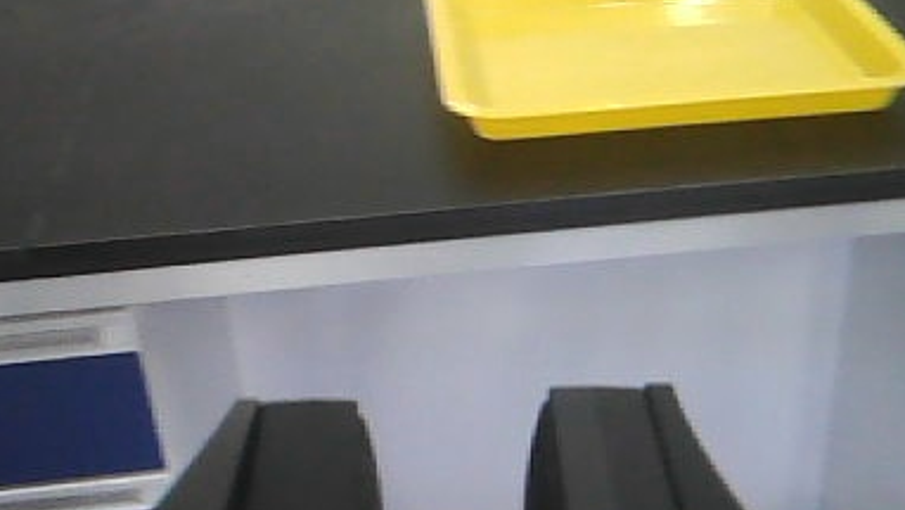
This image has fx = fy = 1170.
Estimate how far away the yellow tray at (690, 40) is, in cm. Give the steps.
Physical size ≈ 32.9 cm
Edge pixels: (433, 61), (887, 25)
Apparent size = √((887 − 433)² + (61 − 25)²) = 455 px
Depth = focal length × physical size / apparent size = 1170 × 32.9 / 455 = 84.6 cm
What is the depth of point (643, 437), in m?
0.11
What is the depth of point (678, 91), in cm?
84.4
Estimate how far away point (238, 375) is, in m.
1.19
